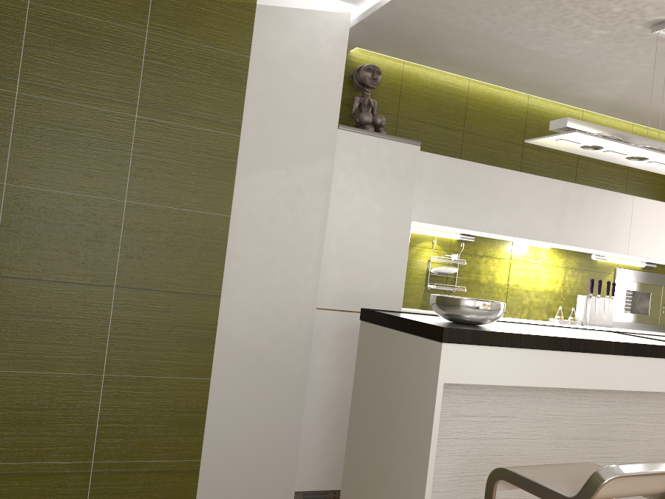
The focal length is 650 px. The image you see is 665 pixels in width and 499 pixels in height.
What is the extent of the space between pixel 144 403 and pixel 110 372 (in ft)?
0.74

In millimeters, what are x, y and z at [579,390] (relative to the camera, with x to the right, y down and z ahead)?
(1073, 613, 2825)

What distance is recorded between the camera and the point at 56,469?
9.98 feet

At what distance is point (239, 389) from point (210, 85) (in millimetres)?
1561

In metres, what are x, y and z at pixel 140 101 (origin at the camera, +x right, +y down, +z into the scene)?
(-0.93, -0.71, 3.16)

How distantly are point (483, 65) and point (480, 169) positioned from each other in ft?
2.12

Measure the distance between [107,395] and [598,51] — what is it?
317 cm

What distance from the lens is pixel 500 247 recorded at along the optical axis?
15.2 feet

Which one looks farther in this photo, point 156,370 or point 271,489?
point 271,489

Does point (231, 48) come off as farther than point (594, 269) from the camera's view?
No

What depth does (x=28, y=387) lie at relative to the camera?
299 cm

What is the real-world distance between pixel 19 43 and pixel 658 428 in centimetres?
341

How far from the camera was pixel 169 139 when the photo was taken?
10.5 ft

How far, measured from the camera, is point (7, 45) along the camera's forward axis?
2.92m

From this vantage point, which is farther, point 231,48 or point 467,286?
point 467,286

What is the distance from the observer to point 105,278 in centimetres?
311

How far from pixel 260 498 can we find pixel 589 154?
2.43 meters

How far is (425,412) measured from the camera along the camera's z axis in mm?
2341

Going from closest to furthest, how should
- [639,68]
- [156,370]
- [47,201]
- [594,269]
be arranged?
[47,201] < [156,370] < [639,68] < [594,269]

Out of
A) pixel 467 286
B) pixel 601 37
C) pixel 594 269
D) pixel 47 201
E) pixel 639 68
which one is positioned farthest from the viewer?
pixel 594 269

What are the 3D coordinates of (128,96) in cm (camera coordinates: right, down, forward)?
(-98, -73, 313)

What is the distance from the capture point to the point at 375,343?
2736 mm

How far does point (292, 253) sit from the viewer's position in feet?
11.5
